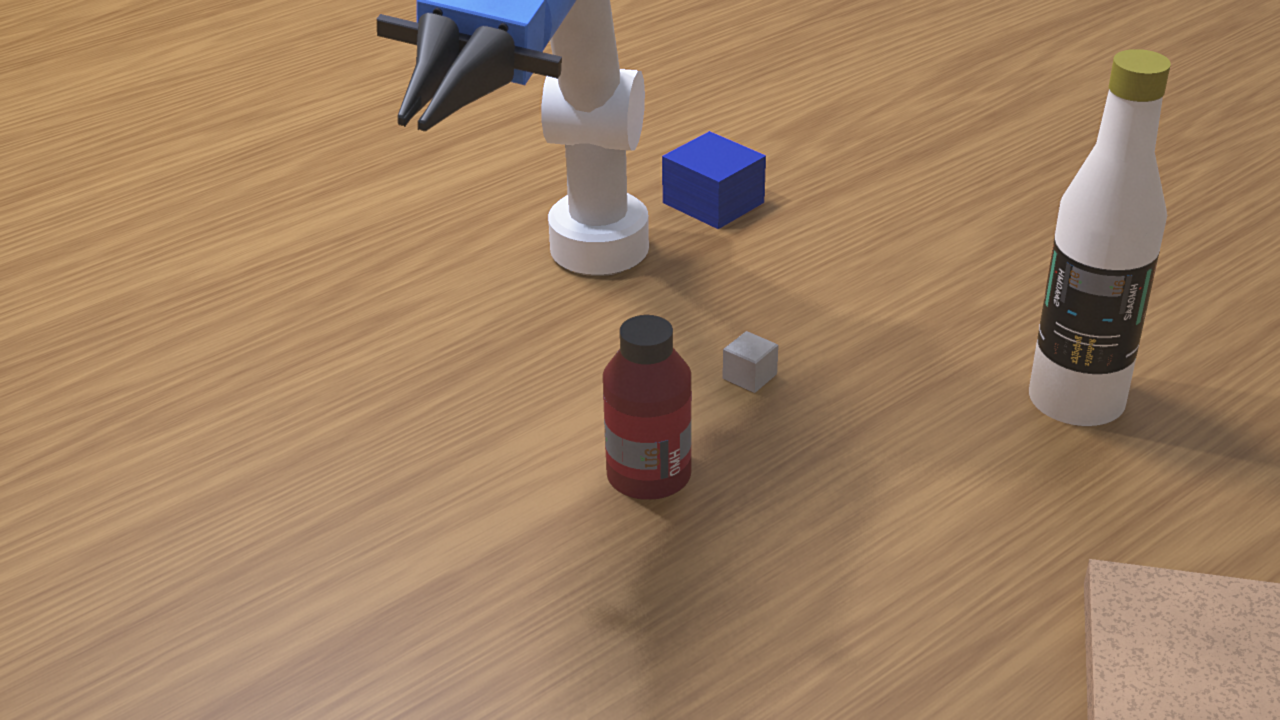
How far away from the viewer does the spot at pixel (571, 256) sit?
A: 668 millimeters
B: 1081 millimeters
B
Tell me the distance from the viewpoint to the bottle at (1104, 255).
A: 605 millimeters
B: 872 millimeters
B
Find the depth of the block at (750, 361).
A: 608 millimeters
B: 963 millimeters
B
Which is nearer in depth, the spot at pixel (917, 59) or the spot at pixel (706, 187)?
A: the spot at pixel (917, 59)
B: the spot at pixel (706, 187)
B
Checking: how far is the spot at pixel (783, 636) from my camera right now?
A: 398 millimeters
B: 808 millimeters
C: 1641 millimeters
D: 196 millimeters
B
